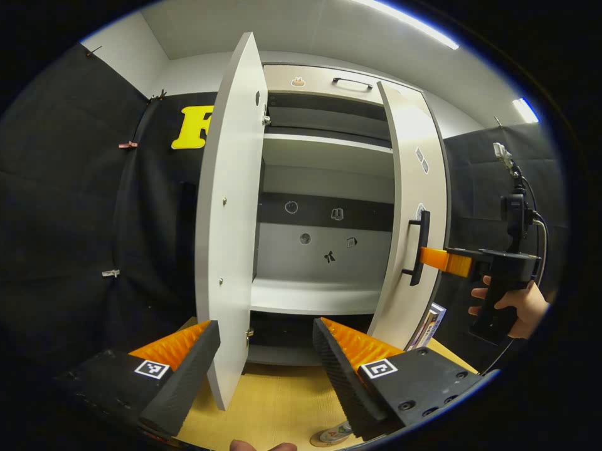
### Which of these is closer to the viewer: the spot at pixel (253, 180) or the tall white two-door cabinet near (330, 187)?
The spot at pixel (253, 180)

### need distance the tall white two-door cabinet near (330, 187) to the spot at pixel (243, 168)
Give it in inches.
~19.9 inches

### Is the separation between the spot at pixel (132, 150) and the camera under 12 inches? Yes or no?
No

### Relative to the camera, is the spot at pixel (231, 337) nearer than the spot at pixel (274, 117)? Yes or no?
Yes

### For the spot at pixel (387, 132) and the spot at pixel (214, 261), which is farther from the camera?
The spot at pixel (387, 132)

